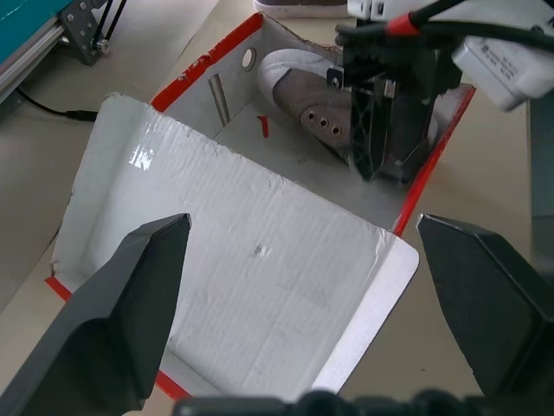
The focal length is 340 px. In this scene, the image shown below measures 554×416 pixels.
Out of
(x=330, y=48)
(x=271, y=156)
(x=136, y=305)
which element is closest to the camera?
(x=136, y=305)

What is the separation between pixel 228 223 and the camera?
0.673ft

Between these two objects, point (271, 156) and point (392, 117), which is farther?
point (271, 156)

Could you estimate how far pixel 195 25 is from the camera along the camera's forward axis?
1.382 ft

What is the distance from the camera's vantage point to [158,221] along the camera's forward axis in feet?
0.31

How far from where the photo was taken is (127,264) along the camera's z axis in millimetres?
70

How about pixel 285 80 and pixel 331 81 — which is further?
pixel 285 80

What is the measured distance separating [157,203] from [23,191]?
6.67 inches

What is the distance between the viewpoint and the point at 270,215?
197 millimetres

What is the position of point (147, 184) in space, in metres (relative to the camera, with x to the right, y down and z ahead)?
(-0.089, -0.019, 0.234)

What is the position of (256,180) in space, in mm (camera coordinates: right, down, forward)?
(-12, -18, 203)

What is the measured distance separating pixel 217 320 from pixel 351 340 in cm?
8.0

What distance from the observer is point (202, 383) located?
0.21 m

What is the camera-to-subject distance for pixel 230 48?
0.28 m

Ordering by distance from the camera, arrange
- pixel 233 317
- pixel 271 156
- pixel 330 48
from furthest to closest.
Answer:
pixel 271 156 > pixel 330 48 > pixel 233 317

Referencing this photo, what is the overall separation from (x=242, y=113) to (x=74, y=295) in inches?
11.61

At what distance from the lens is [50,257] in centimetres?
27.5

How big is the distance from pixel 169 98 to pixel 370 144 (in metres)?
0.15

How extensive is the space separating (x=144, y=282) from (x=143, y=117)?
197 mm

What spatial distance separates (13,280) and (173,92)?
19.5 centimetres

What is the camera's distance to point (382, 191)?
0.960 feet

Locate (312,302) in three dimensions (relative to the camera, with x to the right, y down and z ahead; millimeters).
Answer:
(19, 50, 187)
